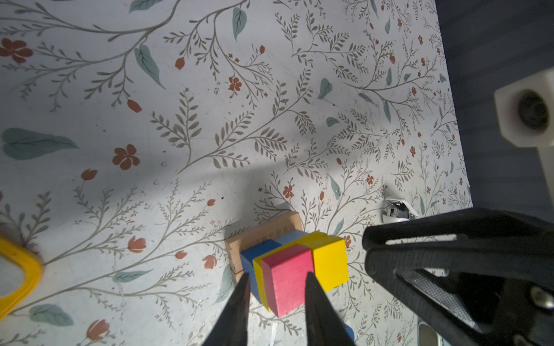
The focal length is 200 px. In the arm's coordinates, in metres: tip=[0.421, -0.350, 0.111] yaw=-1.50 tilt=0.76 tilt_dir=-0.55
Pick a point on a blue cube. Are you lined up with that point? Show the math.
Blue cube: pixel (250, 251)
Going straight down, the gripper lands at: (230, 249)
Offset right in the picture ≈ 0.015 m
Offset up in the picture ≈ -0.001 m
Picture right, in the arm's axes = (cos(yaw), sin(yaw)) = (cos(-1.50), sin(-1.50)) = (0.071, -0.997)
Picture up, in the arm's axes = (-sin(yaw), cos(yaw)) = (0.997, 0.071)
Move = offset right × picture right + offset up × picture up = 0.015 × (0.071, -0.997) + (-0.001) × (0.997, 0.071) = (0.000, -0.015) m
New position = tip + move = (0.421, -0.350) + (0.000, -0.015) = (0.421, -0.365) m
Length of the move = √(0.000² + (-0.015)²) = 0.015 m
Lined up (within 0.02 m)? 0.015 < 0.02, so yes
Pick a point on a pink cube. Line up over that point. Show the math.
Pink cube: pixel (286, 275)
Going straight down, the gripper lands at: (230, 249)
Offset right in the picture ≈ 0.018 m
Offset up in the picture ≈ -0.004 m
Picture right, in the arm's axes = (cos(yaw), sin(yaw)) = (cos(-1.50), sin(-1.50)) = (0.071, -0.997)
Picture up, in the arm's axes = (-sin(yaw), cos(yaw)) = (0.997, 0.071)
Move = offset right × picture right + offset up × picture up = 0.018 × (0.071, -0.997) + (-0.004) × (0.997, 0.071) = (-0.003, -0.018) m
New position = tip + move = (0.421, -0.350) + (-0.003, -0.018) = (0.418, -0.368) m
Length of the move = √((-0.003)² + (-0.018)²) = 0.018 m
Lined up before the move (within 0.02 m)? 0.018 < 0.02, so yes
